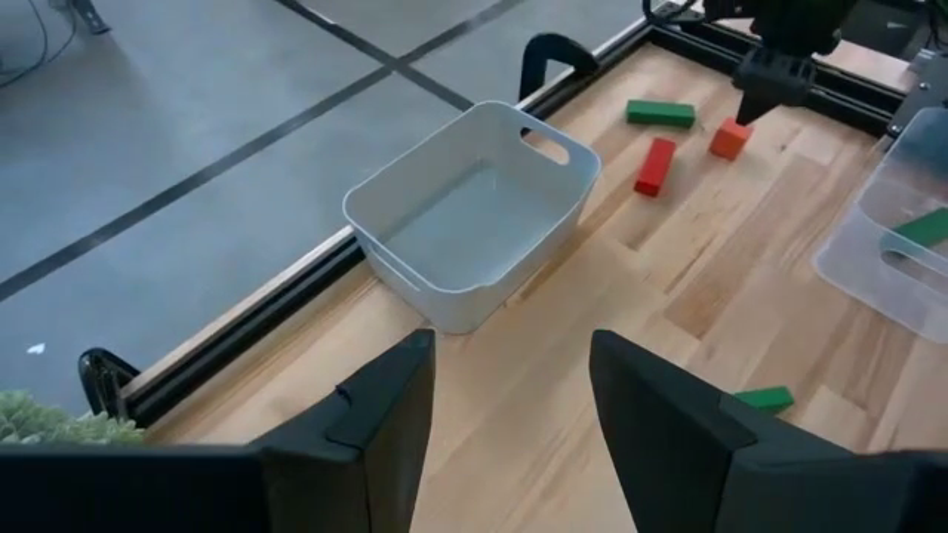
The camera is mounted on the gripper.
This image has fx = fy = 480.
The side-to-side move that centers the gripper on the long red block near 653,172 is 17.1 cm right.
For the jaws to point directly at the spiky green plant, the camera frame direction is down.
In the left-right direction, the spiky green plant is displaced from the claw by 23.2 cm left.
For the fingertips to be even with the long red block near 653,172, the arm must advance 40.3 cm.
